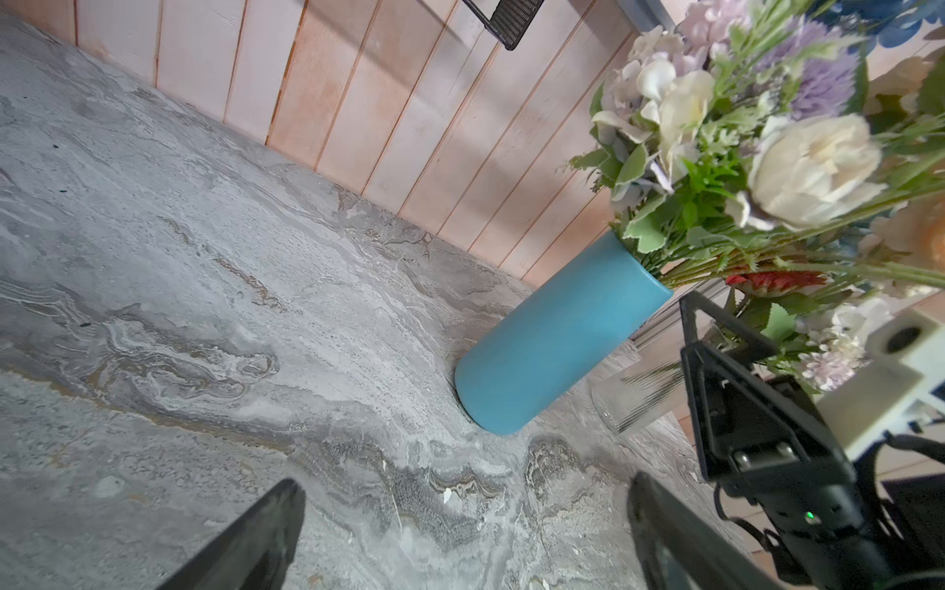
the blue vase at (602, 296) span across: 8 cm
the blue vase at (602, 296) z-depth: 27 cm
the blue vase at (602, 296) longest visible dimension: 21 cm
